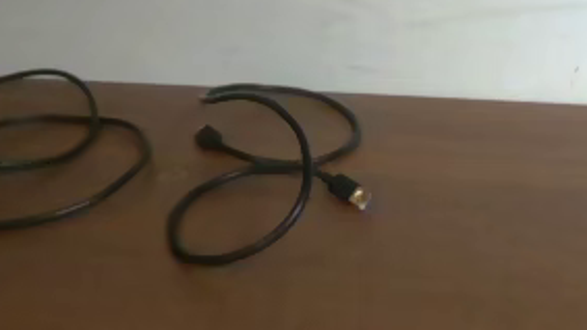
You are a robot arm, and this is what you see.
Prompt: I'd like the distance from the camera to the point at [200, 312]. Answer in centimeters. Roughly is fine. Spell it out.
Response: thirty-seven centimetres

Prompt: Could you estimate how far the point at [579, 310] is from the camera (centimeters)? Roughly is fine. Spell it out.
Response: thirty-six centimetres

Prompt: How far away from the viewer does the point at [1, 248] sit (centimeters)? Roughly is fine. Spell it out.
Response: forty-three centimetres

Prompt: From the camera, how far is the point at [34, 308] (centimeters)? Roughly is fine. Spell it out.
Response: thirty-eight centimetres

